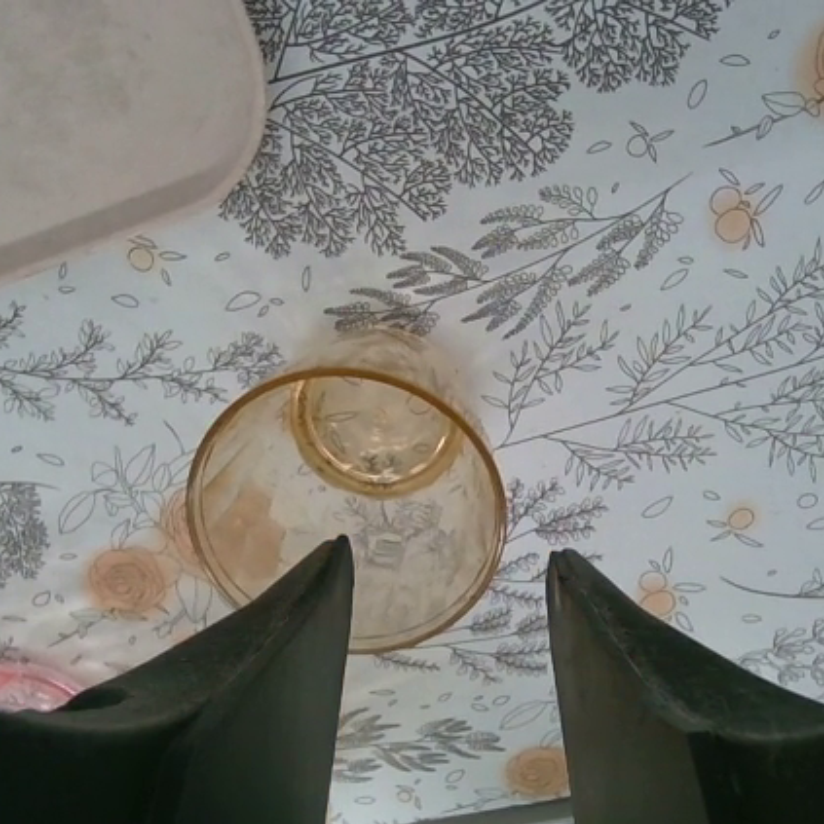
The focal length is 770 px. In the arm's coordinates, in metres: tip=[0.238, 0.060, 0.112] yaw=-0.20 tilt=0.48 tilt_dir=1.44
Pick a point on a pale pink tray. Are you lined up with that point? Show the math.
Pale pink tray: at (10, 135)
Going straight down, the gripper lands at: (465, 401)
Error right in the picture ≈ -0.126 m
Error up in the picture ≈ 0.079 m
Picture right, in the arm's axes = (cos(yaw), sin(yaw)) = (cos(-0.20), sin(-0.20)) = (0.980, -0.199)
Picture up, in the arm's axes = (-sin(yaw), cos(yaw)) = (0.199, 0.980)
Move = error right * picture right + error up * picture up = -0.126 * (0.980, -0.199) + 0.079 * (0.199, 0.980) = (-0.108, 0.102) m
New position = tip + move = (0.238, 0.060) + (-0.108, 0.102) = (0.130, 0.162) m
Length of the move = sqrt((-0.108)^2 + 0.102^2) = 0.149 m
Lined up (within 0.02 m)? 0.149 >= 0.02, so no
